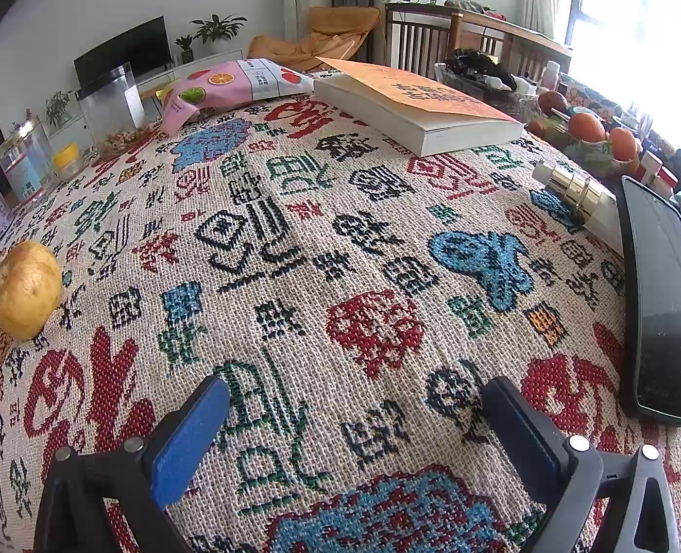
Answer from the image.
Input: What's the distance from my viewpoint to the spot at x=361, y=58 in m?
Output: 1.801
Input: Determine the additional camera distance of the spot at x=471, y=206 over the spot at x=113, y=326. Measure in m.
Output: 0.046
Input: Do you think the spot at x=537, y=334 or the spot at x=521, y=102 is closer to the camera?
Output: spot at x=537, y=334
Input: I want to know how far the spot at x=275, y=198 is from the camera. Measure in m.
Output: 0.182
